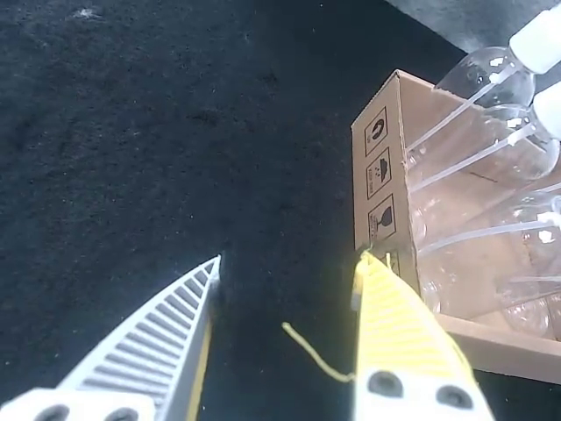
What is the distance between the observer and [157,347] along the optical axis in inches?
3.53

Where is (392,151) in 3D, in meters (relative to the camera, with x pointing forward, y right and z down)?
(0.219, 0.066, -0.029)

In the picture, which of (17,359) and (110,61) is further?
(110,61)

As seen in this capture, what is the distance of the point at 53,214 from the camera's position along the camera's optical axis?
0.591 ft

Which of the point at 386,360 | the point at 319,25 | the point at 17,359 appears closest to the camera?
the point at 386,360

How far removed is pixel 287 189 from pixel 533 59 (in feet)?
0.45

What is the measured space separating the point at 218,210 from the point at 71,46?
129mm

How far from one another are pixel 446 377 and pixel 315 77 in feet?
0.83

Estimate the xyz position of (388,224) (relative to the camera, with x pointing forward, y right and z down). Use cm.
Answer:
(20.1, 5.9, 1.0)

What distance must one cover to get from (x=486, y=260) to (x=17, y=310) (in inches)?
10.57

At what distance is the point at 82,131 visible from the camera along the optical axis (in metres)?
0.20

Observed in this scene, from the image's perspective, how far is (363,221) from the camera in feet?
0.76

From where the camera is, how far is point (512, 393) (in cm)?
22.3

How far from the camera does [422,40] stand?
389 millimetres

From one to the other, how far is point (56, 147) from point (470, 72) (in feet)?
0.70

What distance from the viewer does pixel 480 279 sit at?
25.7 cm

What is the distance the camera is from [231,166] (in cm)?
23.0

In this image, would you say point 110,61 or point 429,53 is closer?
point 110,61

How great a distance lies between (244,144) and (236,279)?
3.37 inches

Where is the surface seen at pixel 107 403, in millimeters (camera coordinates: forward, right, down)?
(69, -28, 34)

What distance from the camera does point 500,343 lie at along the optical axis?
174 millimetres

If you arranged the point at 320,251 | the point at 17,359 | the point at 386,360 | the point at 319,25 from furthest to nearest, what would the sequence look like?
the point at 319,25 > the point at 320,251 > the point at 17,359 > the point at 386,360

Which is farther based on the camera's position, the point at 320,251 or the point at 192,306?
the point at 320,251
